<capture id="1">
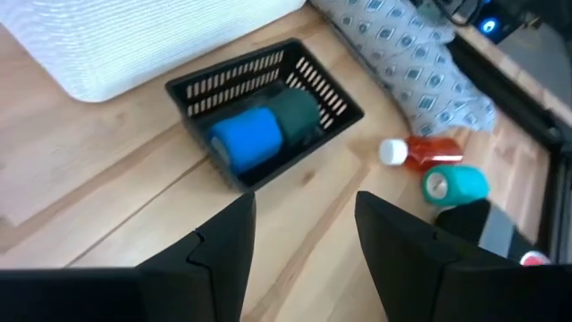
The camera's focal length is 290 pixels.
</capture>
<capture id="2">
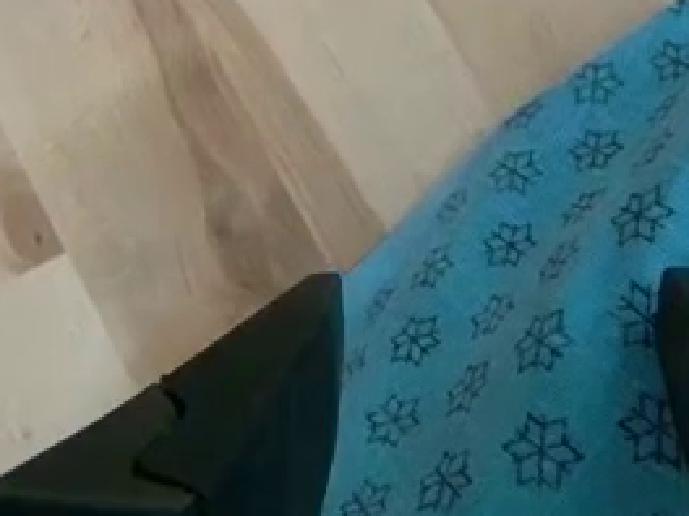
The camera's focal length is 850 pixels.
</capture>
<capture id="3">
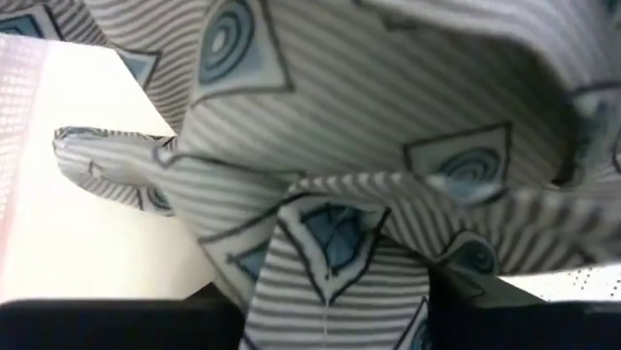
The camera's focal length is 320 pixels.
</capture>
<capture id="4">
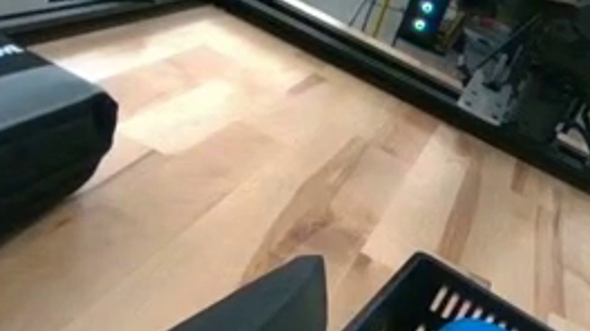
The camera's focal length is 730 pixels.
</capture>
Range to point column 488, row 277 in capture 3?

2.6 inches

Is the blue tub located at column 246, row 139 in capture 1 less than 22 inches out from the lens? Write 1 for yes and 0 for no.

1

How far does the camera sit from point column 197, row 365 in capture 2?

3.2 inches

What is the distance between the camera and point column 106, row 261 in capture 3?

5.7 inches

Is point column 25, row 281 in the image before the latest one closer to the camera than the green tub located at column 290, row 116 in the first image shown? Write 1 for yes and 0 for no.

1

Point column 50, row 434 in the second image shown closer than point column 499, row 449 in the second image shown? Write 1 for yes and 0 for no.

0

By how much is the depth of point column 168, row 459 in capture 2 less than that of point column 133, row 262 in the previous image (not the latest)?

3.2 inches

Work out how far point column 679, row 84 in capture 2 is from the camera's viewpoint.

5.4 inches

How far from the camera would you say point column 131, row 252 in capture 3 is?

5.8 inches

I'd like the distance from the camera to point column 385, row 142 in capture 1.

13.2 inches

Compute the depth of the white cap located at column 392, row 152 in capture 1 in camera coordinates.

12.6 inches

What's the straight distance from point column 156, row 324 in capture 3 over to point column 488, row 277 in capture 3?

2.5 inches

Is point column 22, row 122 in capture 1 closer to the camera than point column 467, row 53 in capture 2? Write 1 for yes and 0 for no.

0

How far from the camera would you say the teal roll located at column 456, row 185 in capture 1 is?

12.0 inches

